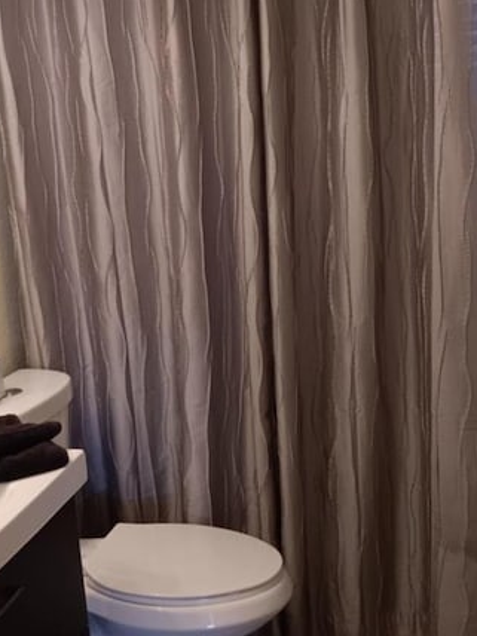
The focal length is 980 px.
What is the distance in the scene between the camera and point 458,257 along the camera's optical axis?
2210mm

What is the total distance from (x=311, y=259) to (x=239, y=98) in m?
0.42

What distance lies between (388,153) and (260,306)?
0.47 meters

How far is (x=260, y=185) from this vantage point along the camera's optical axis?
7.54ft

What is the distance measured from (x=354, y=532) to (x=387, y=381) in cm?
40

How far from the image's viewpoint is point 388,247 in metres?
2.37

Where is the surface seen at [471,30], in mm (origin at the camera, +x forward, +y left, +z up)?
(2126, -511, 630)

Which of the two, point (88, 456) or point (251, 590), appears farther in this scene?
point (88, 456)

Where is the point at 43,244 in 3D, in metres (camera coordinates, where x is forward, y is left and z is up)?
(2.45, 0.49, 0.19)

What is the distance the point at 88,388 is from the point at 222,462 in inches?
15.6

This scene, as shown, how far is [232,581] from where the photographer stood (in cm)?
217

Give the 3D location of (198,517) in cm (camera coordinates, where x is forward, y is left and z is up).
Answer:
(252, 10, -51)

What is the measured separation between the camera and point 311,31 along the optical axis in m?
2.25

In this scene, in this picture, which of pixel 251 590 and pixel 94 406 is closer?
pixel 251 590

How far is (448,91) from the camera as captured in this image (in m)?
2.13

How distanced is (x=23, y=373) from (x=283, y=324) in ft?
2.21

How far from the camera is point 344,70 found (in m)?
2.22

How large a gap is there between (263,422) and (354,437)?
0.23 m

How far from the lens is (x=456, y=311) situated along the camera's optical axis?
224 centimetres

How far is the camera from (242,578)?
7.15 feet
